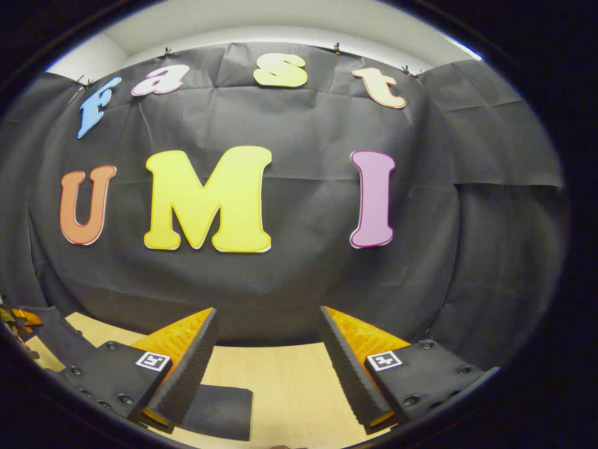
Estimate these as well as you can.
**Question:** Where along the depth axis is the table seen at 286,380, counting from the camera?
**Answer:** That's 359 millimeters.

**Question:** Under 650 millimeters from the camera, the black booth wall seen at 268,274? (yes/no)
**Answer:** Yes.

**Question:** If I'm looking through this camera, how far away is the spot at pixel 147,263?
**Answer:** Close to 438 millimeters.

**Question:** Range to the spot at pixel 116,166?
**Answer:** Depth: 437 millimeters.

